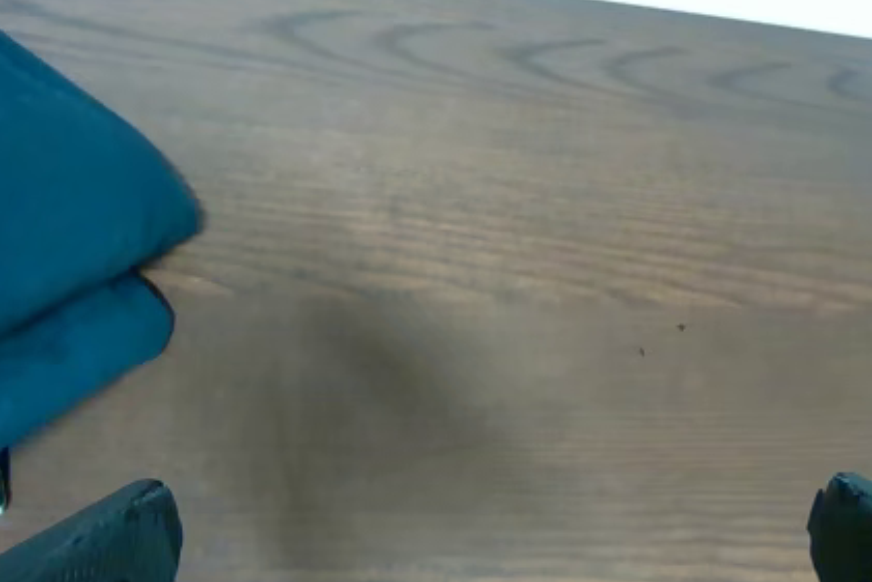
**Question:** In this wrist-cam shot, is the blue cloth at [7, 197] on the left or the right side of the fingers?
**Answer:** For the blue cloth at [7, 197], it's left.

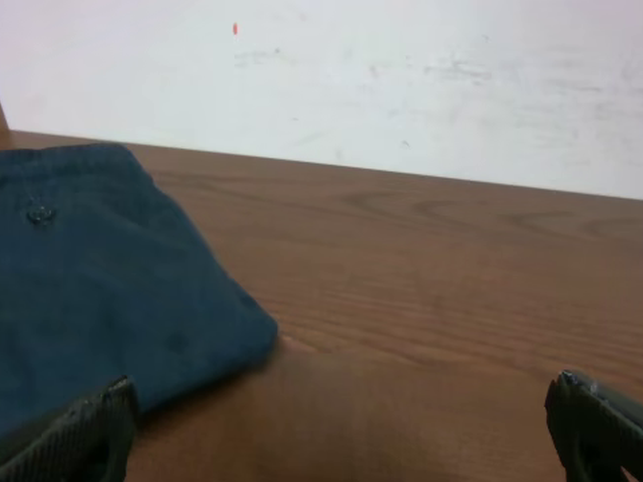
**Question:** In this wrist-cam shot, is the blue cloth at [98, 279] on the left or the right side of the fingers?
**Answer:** For the blue cloth at [98, 279], it's left.

